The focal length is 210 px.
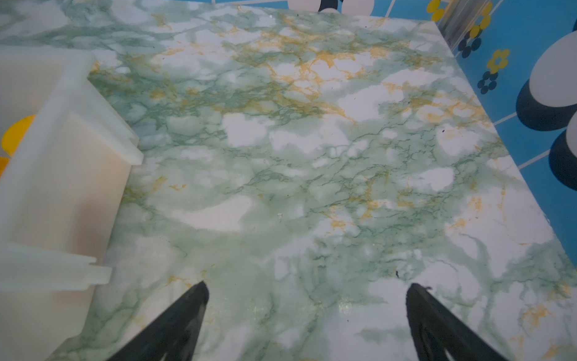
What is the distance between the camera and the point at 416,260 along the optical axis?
6.76 inches

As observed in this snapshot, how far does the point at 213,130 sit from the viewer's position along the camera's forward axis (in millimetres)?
219

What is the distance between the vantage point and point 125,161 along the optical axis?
0.602 ft

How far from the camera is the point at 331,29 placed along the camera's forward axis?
30.3 cm

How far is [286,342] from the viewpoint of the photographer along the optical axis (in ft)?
0.485

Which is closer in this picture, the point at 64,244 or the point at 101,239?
the point at 64,244

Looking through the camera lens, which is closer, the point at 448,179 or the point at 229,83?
the point at 448,179

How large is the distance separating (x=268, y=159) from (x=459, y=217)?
0.191 meters

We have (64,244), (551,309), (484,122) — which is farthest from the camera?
(484,122)

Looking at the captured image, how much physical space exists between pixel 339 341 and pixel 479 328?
0.365 ft

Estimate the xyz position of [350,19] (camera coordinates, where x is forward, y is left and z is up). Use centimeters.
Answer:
(31.8, -9.8, 23.9)

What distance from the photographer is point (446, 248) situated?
0.177 meters

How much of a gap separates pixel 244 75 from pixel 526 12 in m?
0.391

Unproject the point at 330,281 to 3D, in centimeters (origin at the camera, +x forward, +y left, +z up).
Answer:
(16.4, -3.4, -7.5)

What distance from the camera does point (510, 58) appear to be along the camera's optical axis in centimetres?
27.2

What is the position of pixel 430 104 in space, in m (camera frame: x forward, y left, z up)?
(0.249, -0.180, 0.091)

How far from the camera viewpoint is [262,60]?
26.6 centimetres

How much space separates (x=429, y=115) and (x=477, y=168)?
3.01 inches

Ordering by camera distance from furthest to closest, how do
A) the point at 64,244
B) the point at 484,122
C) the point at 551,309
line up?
the point at 484,122, the point at 551,309, the point at 64,244

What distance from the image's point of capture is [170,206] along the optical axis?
0.606 ft

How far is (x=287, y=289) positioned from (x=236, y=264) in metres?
0.043

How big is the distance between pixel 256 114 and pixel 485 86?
1.199 ft

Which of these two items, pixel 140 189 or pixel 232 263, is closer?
pixel 232 263
